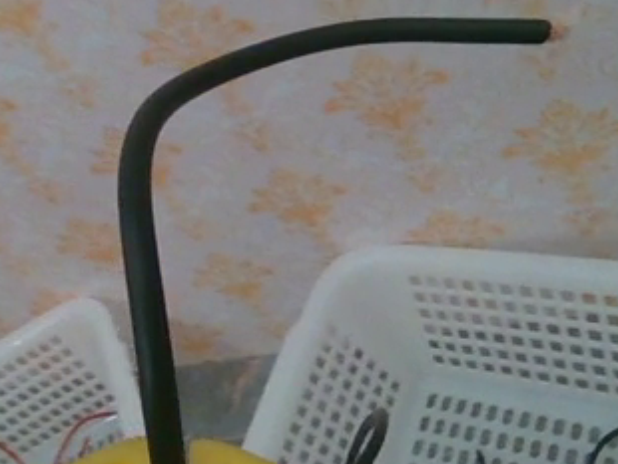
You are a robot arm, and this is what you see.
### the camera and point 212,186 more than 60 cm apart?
nope

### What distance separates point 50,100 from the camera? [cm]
39.3 cm

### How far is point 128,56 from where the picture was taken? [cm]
36.7 cm

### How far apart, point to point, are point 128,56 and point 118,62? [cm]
0.7 cm

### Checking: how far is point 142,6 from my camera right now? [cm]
34.2 cm

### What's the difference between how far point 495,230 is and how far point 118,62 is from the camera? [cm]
9.4 cm

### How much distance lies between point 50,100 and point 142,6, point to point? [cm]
8.6 cm

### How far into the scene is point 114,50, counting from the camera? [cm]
36.4 cm

